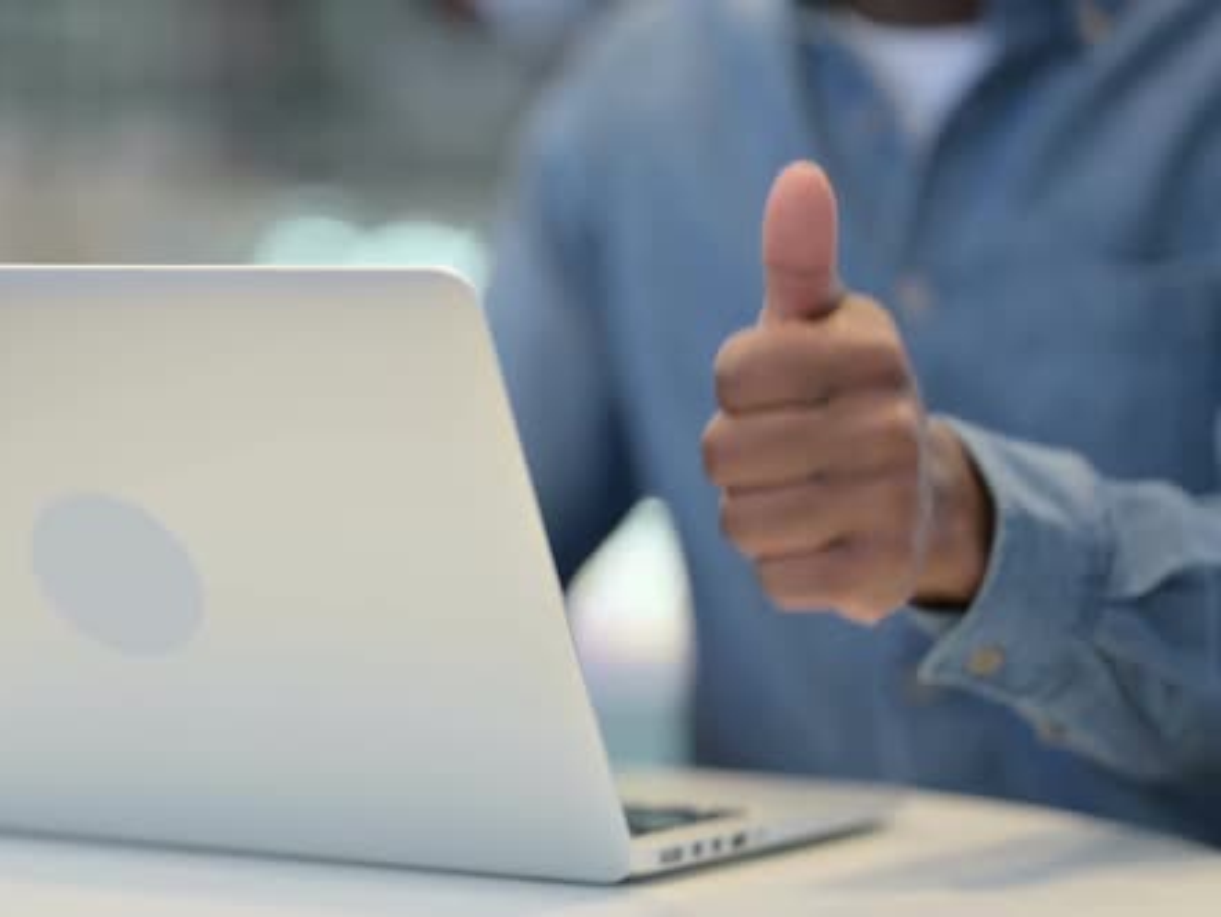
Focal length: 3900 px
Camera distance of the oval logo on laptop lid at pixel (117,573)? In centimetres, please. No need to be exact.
129

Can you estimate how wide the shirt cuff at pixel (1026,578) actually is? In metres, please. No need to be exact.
0.09

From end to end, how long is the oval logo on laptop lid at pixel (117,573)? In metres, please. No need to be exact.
0.07

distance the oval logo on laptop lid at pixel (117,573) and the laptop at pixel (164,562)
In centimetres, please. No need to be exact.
2

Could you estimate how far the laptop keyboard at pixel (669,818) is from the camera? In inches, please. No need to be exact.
54

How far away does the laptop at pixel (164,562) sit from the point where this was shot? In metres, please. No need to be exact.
1.28

